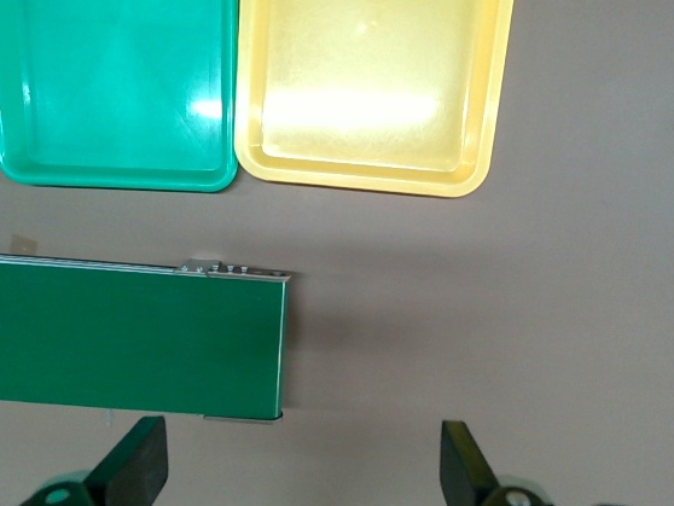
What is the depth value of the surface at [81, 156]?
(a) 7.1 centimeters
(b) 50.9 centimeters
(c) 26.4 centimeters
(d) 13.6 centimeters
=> (b)
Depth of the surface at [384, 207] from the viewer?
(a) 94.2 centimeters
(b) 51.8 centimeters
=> (b)
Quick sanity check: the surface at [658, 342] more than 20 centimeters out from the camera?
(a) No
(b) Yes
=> (b)
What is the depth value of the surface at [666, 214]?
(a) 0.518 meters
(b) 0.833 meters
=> (a)
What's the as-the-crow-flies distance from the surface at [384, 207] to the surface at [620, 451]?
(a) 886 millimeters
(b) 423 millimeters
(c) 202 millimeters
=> (b)
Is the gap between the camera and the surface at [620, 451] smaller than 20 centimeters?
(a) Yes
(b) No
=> (b)
